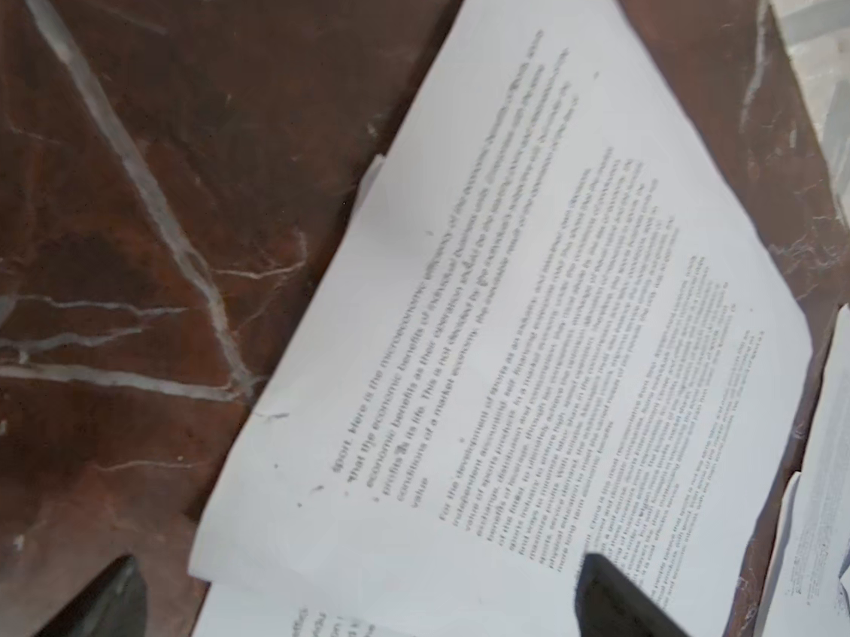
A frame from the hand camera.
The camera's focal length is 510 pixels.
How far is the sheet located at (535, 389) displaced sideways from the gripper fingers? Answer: Something like 64mm right.
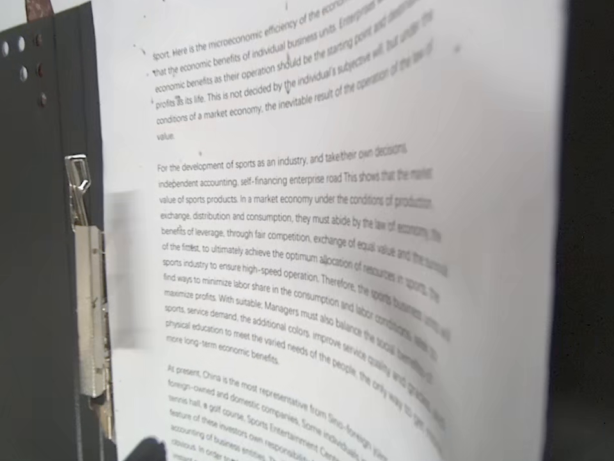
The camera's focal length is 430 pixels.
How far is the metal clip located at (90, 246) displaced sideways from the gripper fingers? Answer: Something like 87mm left.
